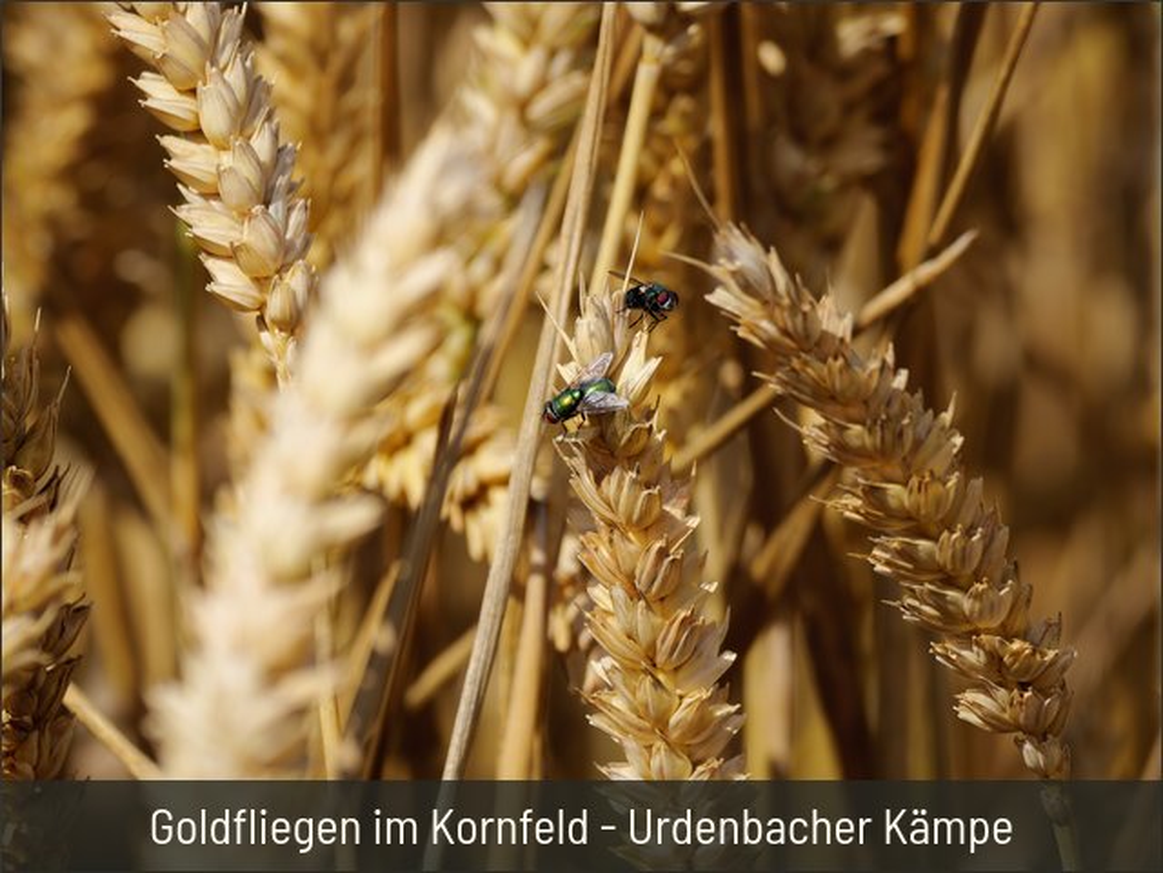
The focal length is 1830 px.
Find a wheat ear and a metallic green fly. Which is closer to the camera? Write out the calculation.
Wheat ear: at (309, 488), depth ≈ 16.9 cm
Metallic green fly: at (586, 393), depth ≈ 23.5 cm
Comparison: 16.9 < 23.5
Answer: wheat ear
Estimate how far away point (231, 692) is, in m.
0.174
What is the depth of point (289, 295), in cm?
24.1
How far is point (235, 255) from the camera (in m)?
0.248
